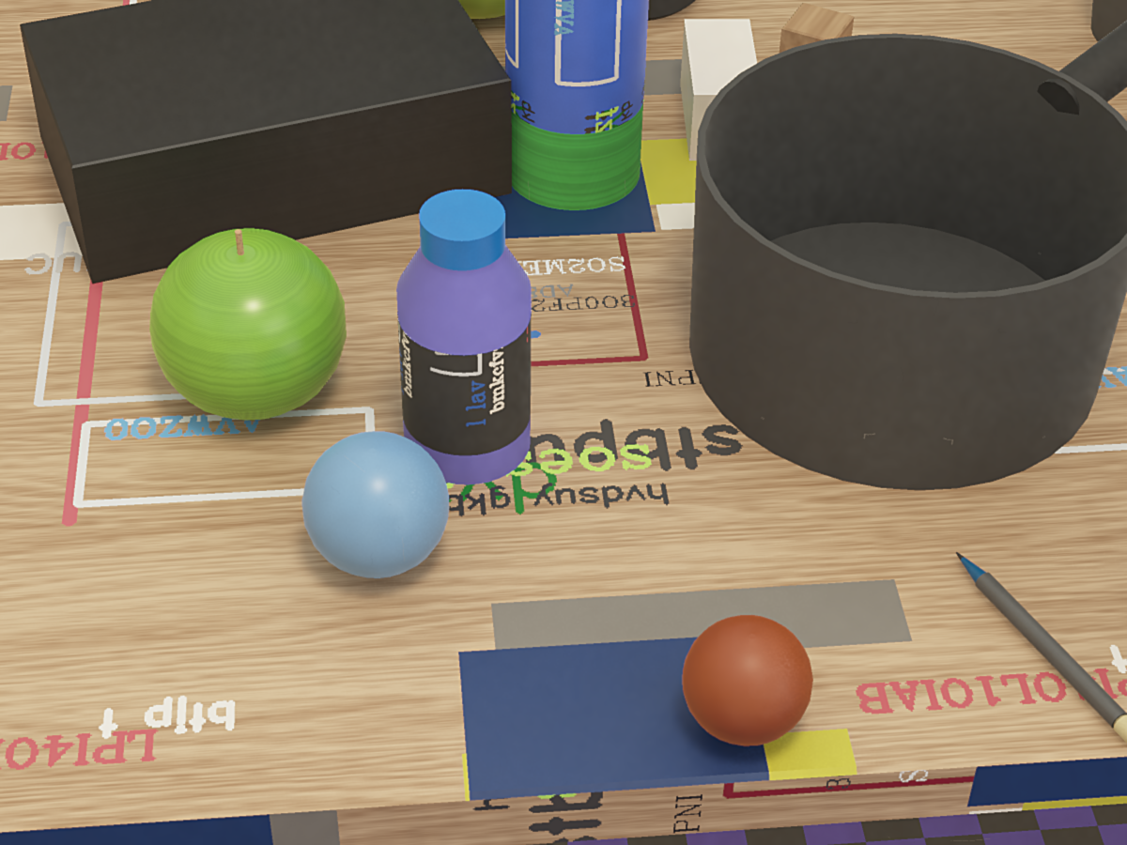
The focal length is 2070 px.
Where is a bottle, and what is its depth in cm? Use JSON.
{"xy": [466, 341], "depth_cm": 73.0}
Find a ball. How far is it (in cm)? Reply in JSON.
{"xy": [375, 504], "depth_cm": 70.6}
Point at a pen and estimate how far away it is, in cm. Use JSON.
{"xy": [1049, 648], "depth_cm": 71.3}
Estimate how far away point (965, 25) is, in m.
1.022
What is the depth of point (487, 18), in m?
1.007
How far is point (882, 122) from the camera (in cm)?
86.2
